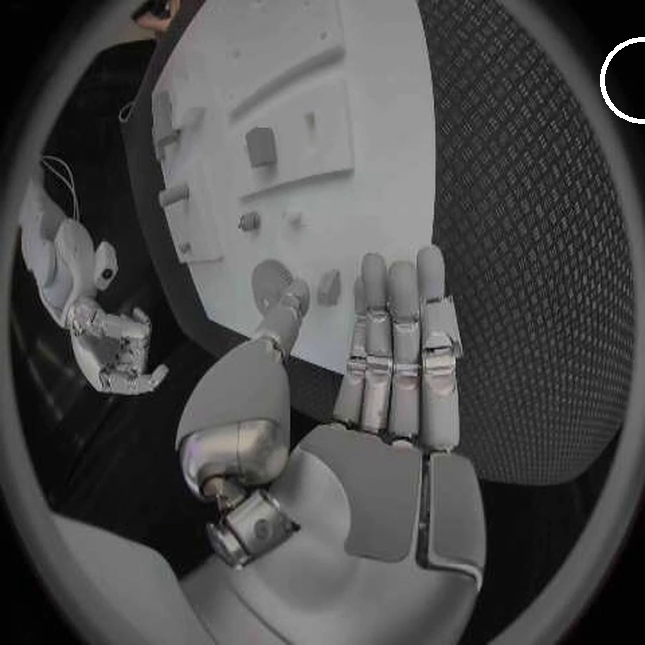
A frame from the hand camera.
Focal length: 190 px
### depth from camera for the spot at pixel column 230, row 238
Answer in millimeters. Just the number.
180

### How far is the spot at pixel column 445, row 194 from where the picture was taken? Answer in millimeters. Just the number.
84

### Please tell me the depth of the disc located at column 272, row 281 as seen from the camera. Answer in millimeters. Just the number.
162

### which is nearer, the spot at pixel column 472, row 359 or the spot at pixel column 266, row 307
spot at pixel column 472, row 359

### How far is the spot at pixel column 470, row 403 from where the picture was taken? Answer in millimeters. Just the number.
134

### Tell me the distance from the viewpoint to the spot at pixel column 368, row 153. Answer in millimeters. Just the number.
92

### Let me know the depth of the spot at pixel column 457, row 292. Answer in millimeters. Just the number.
106

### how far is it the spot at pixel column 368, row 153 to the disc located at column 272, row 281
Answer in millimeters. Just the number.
117

